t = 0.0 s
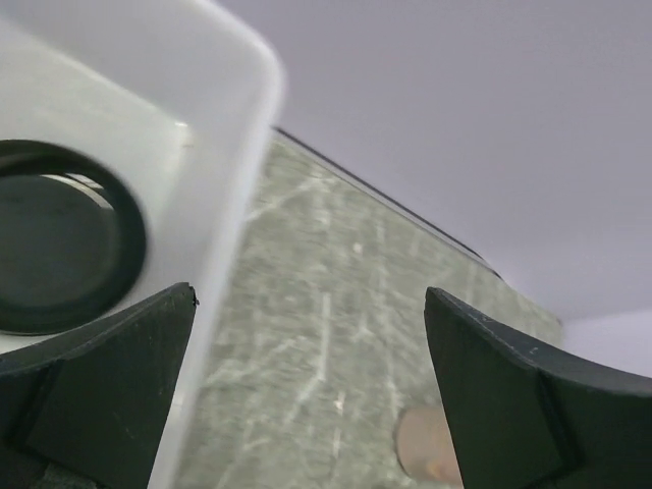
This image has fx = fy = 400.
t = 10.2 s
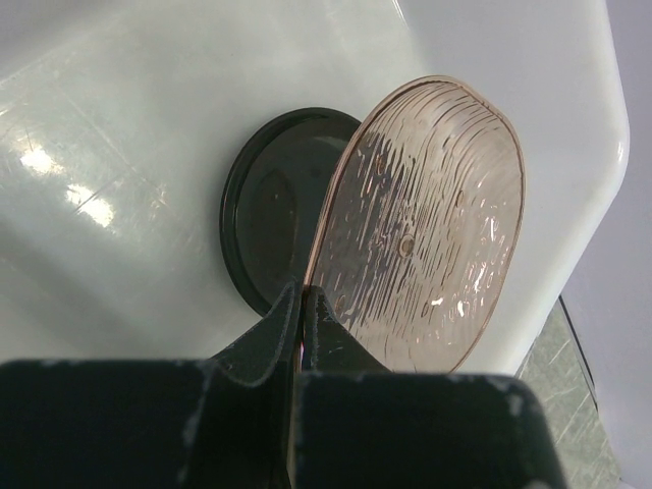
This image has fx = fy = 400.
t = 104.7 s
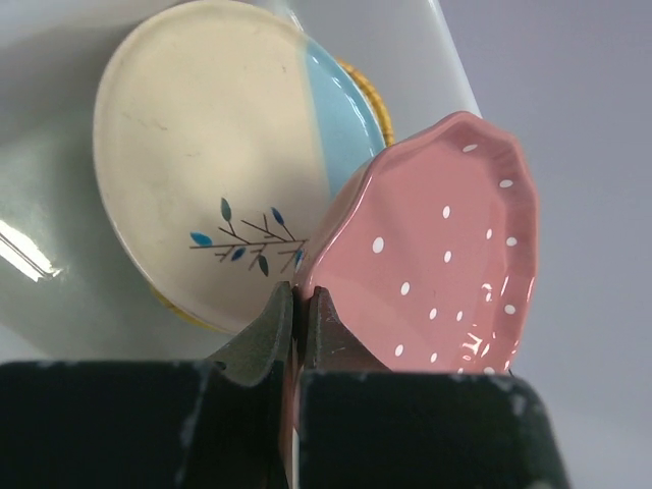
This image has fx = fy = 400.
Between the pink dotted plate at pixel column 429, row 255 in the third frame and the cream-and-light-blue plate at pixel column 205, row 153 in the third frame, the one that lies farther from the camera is the cream-and-light-blue plate.
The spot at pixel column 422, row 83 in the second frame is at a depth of 0.157 metres.
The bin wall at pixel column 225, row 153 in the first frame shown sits 0.330 metres from the camera.
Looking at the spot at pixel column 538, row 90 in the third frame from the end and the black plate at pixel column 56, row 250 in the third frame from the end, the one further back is the spot at pixel column 538, row 90 in the third frame from the end.
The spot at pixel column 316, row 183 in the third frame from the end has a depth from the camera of 0.522 metres.
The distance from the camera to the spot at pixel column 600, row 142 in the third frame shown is 0.396 metres.
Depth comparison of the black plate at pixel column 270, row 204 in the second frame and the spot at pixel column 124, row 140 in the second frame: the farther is the black plate at pixel column 270, row 204 in the second frame.
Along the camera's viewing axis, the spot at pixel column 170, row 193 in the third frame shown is 0.206 metres out.
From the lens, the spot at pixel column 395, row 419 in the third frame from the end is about 0.489 metres away.
